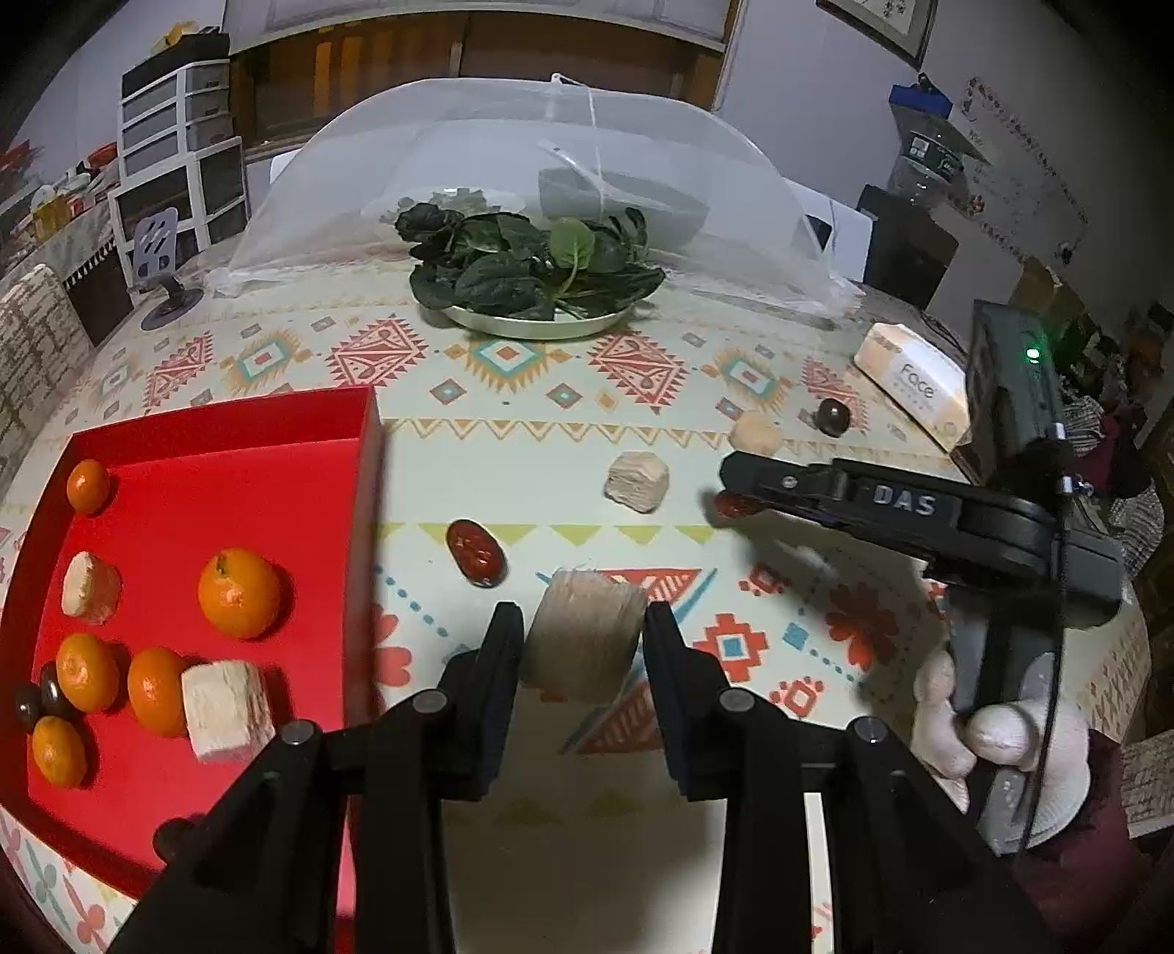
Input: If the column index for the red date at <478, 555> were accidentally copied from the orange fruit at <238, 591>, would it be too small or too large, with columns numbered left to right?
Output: Too small.
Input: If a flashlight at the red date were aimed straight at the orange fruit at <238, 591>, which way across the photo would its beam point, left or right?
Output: Left.
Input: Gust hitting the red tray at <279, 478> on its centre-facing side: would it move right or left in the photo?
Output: Left.
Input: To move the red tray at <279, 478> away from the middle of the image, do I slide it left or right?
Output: Left.
